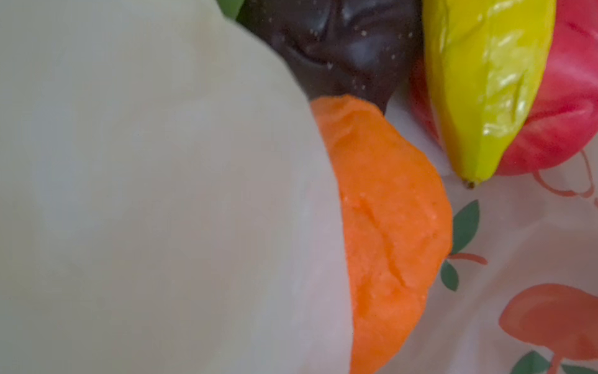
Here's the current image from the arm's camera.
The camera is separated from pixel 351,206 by 0.094 m.
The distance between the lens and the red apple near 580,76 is 0.118 m.
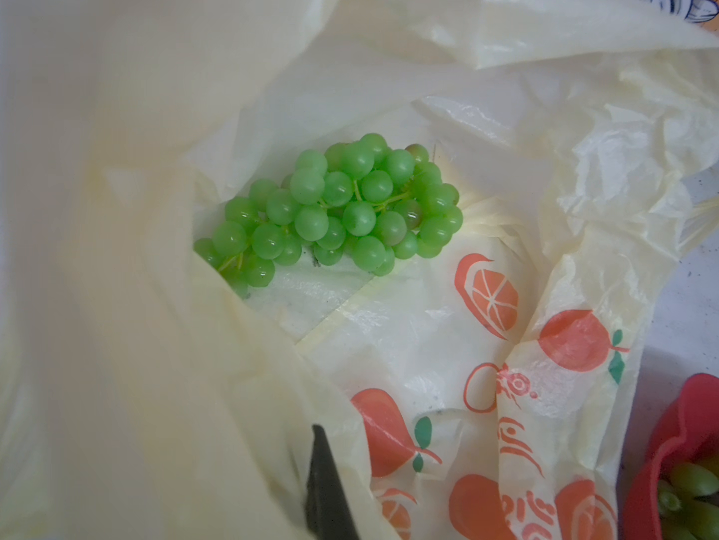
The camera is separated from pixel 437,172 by 0.206 m.
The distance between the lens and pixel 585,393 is 0.224 m.
